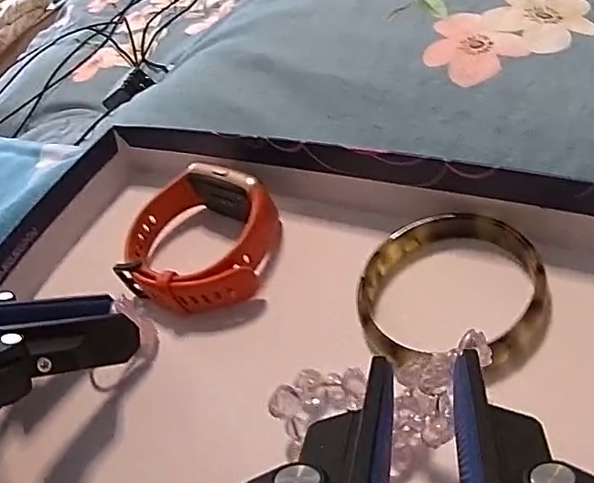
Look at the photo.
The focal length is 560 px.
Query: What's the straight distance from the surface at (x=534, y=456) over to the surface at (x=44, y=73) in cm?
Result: 90.6cm
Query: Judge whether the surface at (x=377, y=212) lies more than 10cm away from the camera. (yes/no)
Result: yes
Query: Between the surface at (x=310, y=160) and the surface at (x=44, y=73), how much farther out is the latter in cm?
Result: 58.9cm
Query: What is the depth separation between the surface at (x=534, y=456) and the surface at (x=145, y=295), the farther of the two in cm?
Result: 14.7cm
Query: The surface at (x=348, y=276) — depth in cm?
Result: 20.2cm
